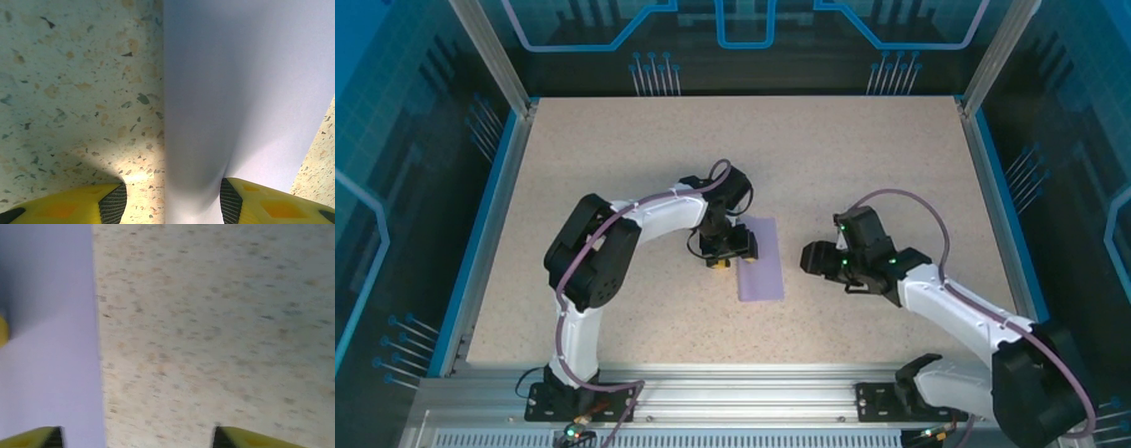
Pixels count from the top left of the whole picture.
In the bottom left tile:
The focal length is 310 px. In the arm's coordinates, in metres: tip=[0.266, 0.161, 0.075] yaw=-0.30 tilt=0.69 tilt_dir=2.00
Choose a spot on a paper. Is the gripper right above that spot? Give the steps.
Paper: pixel (41, 363)
Going straight down, the gripper lands at: (204, 400)
Gap right in the picture ≈ -0.108 m
Gap up in the picture ≈ 0.015 m
Picture right, in the arm's axes = (cos(yaw), sin(yaw)) = (cos(-0.30), sin(-0.30)) = (0.955, -0.296)
Picture up, in the arm's axes = (-sin(yaw), cos(yaw)) = (0.296, 0.955)
Move = gap right * picture right + gap up * picture up = -0.108 * (0.955, -0.296) + 0.015 * (0.296, 0.955) = (-0.099, 0.046) m
New position = tip + move = (0.266, 0.161) + (-0.099, 0.046) = (0.167, 0.207) m
Distance to move = sqrt((-0.099)^2 + 0.046^2) = 0.109 m
Lined up (within 0.02 m)? 0.109 >= 0.02, so no
